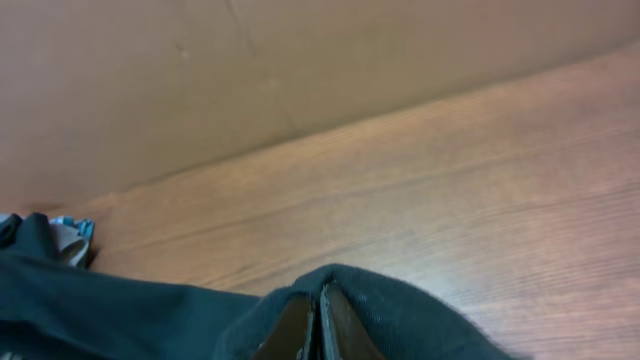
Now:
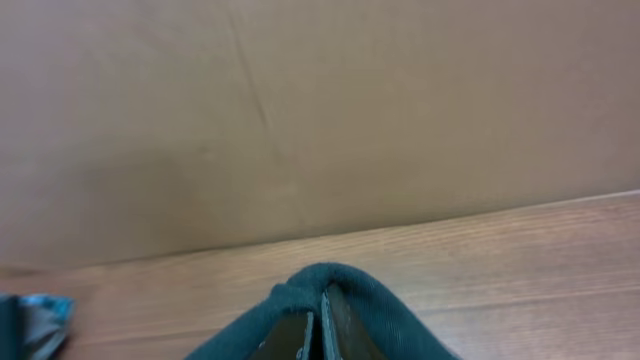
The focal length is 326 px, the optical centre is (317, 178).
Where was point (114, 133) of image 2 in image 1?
[91, 37]
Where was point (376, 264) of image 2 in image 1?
[366, 149]
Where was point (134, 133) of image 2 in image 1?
[110, 35]
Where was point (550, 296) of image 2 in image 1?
[532, 151]
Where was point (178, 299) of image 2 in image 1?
[187, 206]
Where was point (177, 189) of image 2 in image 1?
[165, 96]
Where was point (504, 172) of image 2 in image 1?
[485, 40]
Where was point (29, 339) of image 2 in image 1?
[62, 247]
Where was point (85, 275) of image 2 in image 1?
[102, 201]
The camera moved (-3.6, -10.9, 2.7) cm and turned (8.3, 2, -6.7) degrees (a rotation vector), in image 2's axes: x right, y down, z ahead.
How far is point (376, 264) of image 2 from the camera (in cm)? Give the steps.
Match in image 1: (366, 149)
Lens distortion: small
With the camera's turn undone = (366, 149) rotated by (-8.3, -2, 6.7) degrees = (355, 201)
Disparity in y = 201 - 264 = -63 px
Pixels from centre = 201 - 178 = 23 px
Depth = (focal length * move down - pixels from centre * move ahead) / disparity = (326 * (-10.9) - 23 * 2.7) / (-63) = (-3553.4 - 62.1) / (-63) = -3615.5 / (-63) = 57.4 cm
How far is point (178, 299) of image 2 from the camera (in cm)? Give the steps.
Match in image 1: (187, 206)
Lens distortion: small
With the camera's turn undone = (187, 206) rotated by (-8.3, -2, 6.7) degrees = (166, 238)
Disparity in y = 238 - 299 = -61 px
Pixels from centre = 238 - 178 = 60 px
Depth = (focal length * move down - pixels from centre * move ahead) / disparity = (326 * (-10.9) - 60 * 2.7) / (-61) = (-3553.4 - 162) / (-61) = -3715.4 / (-61) = 60.9 cm
